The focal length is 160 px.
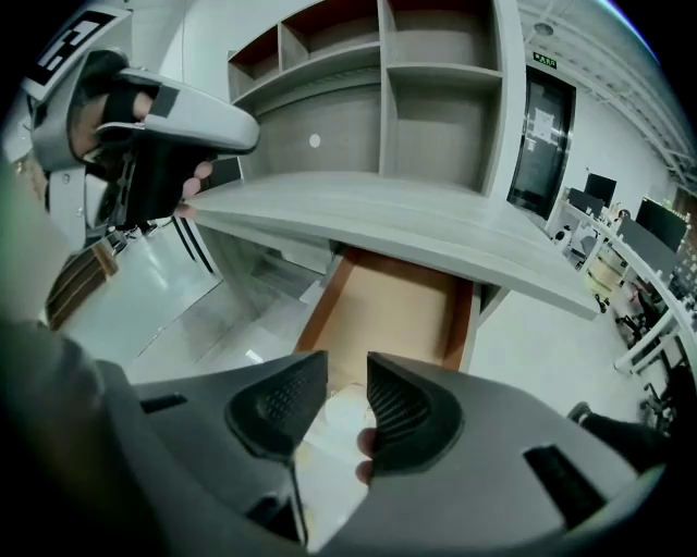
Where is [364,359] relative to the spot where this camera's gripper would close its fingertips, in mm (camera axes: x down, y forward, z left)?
(65, 104, -31)

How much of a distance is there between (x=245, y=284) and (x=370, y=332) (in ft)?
2.565

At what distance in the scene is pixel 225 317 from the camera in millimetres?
796

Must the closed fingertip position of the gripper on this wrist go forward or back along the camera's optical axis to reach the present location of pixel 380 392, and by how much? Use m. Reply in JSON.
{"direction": "back", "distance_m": 0.022}

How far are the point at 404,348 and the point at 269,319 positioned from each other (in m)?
0.903

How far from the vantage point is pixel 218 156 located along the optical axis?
8.8 centimetres

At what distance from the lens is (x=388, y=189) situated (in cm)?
25.9

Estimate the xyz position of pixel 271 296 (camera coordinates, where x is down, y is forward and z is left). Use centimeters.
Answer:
(13.7, 97.1, 47.4)

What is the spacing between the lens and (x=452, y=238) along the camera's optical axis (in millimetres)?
124

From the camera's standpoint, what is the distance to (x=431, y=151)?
14.53 inches

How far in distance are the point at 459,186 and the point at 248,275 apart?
0.935 meters

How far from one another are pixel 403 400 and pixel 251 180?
0.775 metres

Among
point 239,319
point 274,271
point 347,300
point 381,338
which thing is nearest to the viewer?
point 381,338

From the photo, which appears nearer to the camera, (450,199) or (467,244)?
(467,244)

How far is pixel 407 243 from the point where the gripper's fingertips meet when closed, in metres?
0.094

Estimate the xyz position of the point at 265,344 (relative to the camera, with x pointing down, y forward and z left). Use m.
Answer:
(0.378, 0.792, 0.443)

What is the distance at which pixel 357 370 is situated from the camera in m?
0.205

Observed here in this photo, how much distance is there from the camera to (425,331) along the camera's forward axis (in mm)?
214

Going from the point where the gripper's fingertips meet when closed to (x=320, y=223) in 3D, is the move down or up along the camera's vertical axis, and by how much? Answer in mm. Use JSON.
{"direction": "up", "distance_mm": 102}

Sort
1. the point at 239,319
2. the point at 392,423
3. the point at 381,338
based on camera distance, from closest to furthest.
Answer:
1. the point at 392,423
2. the point at 381,338
3. the point at 239,319

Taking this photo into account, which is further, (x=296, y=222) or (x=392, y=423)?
(x=296, y=222)

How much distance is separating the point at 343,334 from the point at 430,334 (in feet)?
0.414

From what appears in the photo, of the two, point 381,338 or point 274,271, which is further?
point 274,271

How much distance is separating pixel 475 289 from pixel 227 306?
1.044 metres

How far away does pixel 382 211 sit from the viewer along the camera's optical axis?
0.562 ft

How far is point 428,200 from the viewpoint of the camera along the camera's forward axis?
0.698ft

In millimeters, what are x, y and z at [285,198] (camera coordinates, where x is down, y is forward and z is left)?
(-120, 234, 96)
